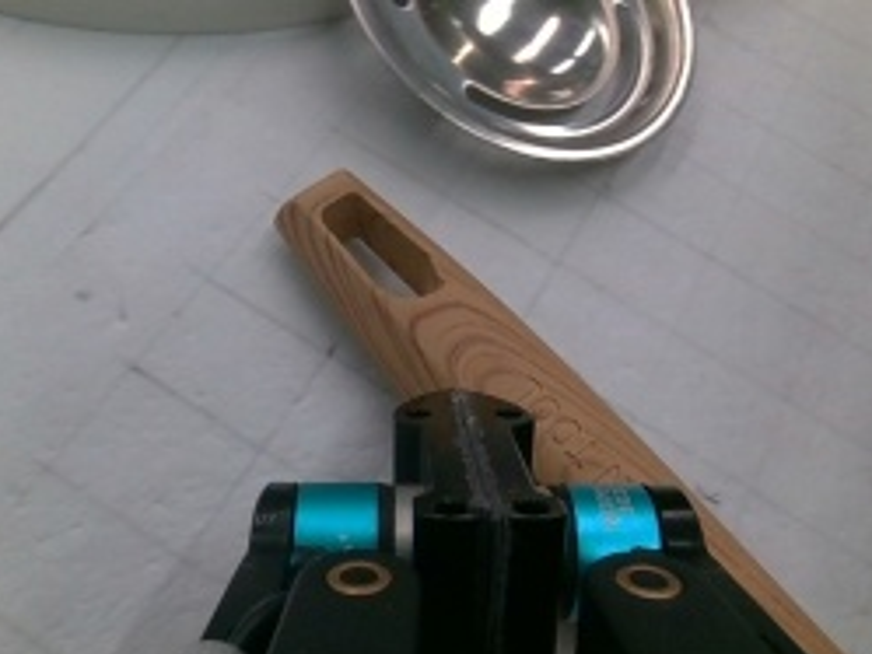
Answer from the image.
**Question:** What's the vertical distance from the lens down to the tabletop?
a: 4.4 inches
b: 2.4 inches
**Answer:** a

